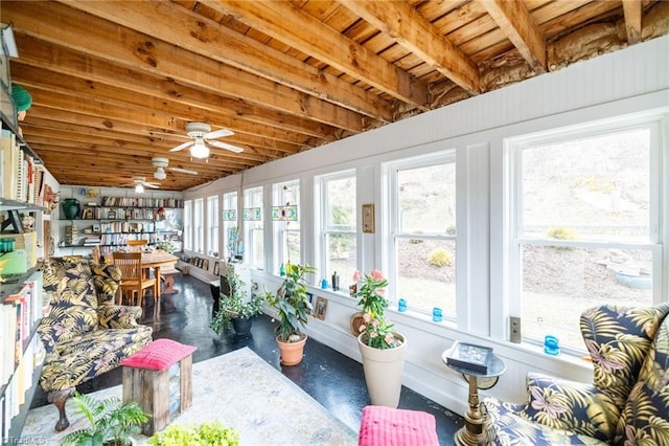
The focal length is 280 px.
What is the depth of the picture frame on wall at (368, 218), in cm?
293.8
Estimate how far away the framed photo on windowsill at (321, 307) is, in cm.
350.7
